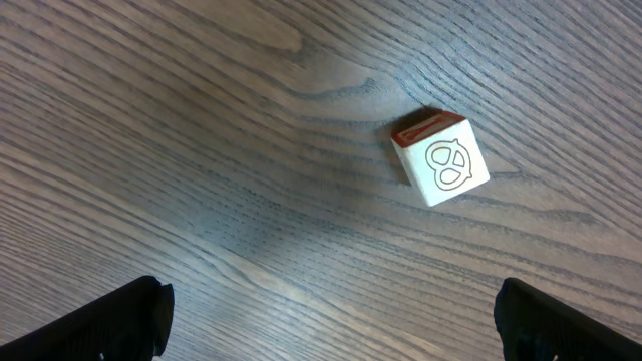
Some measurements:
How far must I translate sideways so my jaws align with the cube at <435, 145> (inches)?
right: 1.9 inches

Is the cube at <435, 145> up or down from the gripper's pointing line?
up

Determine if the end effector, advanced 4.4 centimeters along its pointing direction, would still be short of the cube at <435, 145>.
yes

